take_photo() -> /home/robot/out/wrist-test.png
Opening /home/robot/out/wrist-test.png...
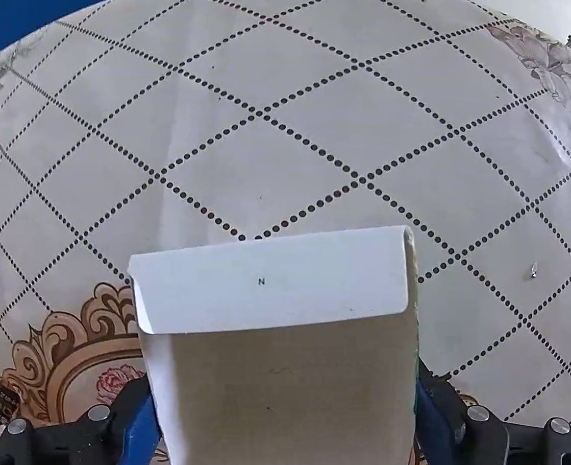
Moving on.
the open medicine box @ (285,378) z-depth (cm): 8
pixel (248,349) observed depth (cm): 8
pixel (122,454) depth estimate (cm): 5
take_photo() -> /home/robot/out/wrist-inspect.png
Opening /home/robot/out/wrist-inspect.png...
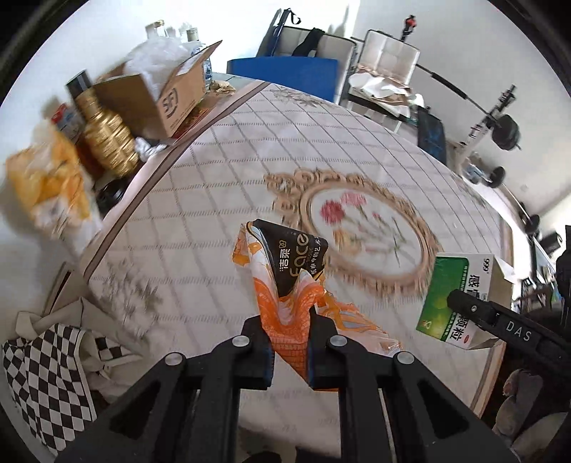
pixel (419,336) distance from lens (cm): 29
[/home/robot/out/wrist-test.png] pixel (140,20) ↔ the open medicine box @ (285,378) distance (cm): 24
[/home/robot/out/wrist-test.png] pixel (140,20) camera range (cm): 18
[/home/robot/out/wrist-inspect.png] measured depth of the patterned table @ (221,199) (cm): 35
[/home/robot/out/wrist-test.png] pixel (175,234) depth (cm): 16
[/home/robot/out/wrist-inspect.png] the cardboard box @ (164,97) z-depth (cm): 28
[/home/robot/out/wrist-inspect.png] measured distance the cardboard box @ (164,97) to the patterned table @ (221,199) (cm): 23
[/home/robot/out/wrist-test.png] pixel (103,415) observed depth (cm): 7
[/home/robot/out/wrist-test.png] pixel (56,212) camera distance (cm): 17
